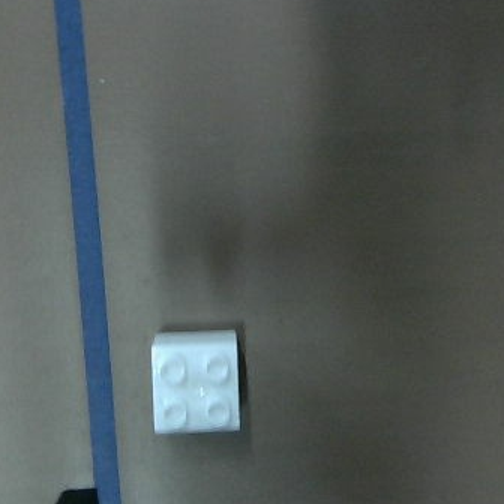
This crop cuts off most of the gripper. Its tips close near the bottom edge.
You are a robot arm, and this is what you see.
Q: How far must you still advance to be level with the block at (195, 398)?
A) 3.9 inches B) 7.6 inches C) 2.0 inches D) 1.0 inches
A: A)
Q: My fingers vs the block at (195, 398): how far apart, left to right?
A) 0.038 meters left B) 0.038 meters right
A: A)
